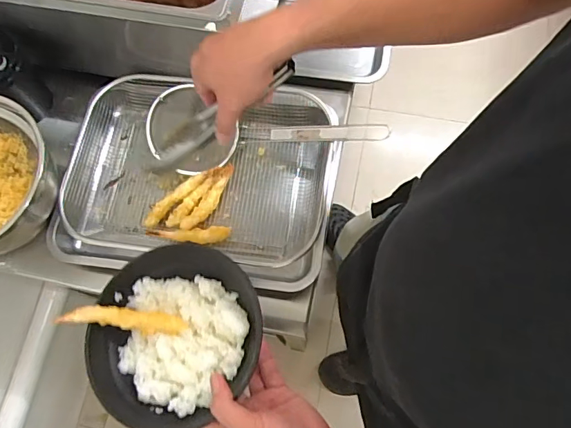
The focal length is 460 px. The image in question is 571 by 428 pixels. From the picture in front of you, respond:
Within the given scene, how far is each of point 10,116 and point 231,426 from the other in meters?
0.524

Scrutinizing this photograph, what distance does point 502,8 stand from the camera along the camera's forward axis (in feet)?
1.206

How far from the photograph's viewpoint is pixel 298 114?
2.273 feet

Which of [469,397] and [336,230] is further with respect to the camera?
[336,230]

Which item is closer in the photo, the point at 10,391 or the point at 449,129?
the point at 10,391

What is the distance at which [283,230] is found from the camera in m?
0.672

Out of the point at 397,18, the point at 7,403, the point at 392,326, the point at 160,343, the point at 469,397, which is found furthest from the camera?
the point at 7,403

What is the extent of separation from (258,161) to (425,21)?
367 millimetres

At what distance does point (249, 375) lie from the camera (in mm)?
454

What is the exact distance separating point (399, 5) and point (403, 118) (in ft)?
3.906

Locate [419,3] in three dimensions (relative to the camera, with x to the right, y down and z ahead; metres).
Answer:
(0.107, -0.168, 0.367)

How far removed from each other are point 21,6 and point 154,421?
1.857 ft

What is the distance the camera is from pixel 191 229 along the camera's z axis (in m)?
0.650

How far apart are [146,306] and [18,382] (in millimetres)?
689

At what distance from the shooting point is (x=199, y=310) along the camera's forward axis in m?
0.476

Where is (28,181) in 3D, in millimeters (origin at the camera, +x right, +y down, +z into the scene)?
(-361, -46, 647)

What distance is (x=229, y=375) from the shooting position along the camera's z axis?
44.9 centimetres

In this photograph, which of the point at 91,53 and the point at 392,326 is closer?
the point at 392,326

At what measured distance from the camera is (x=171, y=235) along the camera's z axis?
0.645 m

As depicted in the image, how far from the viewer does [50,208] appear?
0.702 m

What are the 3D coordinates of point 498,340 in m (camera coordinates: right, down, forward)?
(0.112, 0.067, 0.241)

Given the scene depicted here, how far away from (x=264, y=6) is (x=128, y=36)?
9.79 inches

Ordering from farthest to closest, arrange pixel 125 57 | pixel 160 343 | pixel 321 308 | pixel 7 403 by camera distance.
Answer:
pixel 321 308, pixel 7 403, pixel 125 57, pixel 160 343
